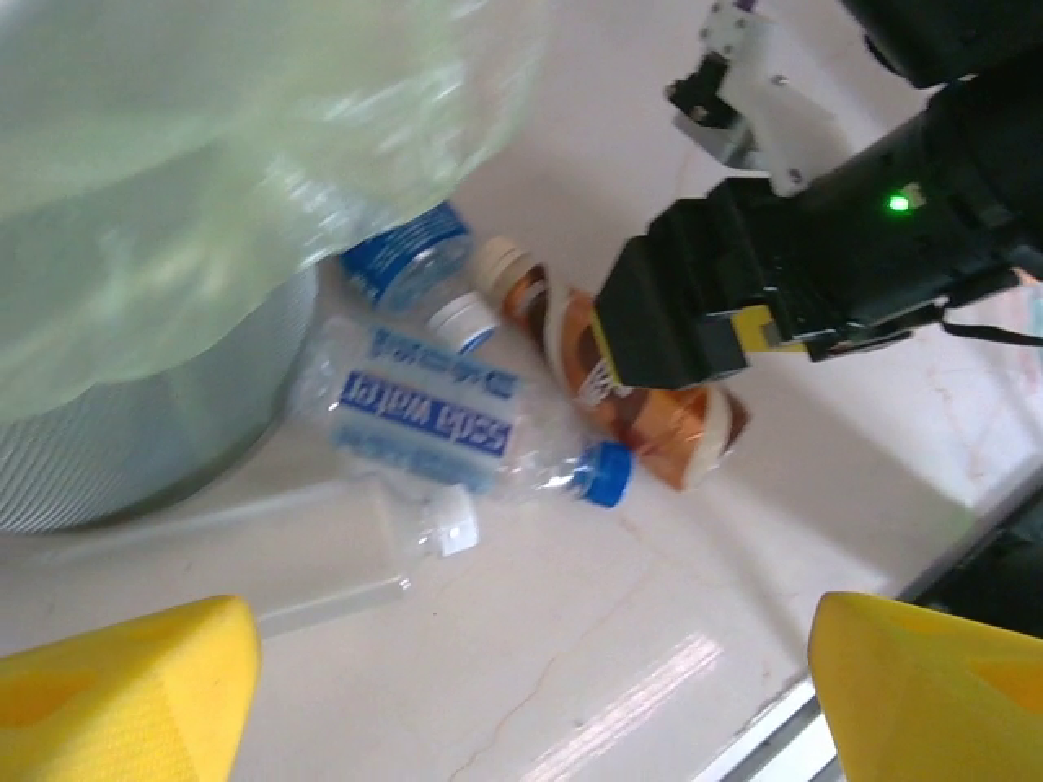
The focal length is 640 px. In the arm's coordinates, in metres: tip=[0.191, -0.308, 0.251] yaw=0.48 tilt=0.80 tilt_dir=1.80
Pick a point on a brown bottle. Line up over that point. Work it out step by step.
Brown bottle: at (660, 416)
Where the gripper would land: (414, 611)
Error right in the image ≈ 0.110 m
Error up in the image ≈ 0.089 m
Image right, in the arm's axes = (cos(yaw), sin(yaw)) = (cos(0.48), sin(0.48)) = (0.887, 0.462)
Image up, in the arm's axes = (-sin(yaw), cos(yaw)) = (-0.462, 0.887)
Move = error right * image right + error up * image up = 0.110 * (0.887, 0.462) + 0.089 * (-0.462, 0.887) = (0.056, 0.130) m
Target = tip + move = (0.191, -0.308) + (0.056, 0.130) = (0.247, -0.178) m
Length of the move = sqrt(0.056^2 + 0.130^2) = 0.142 m
Lined up already (within 0.02 m)? 0.142 >= 0.02, so no
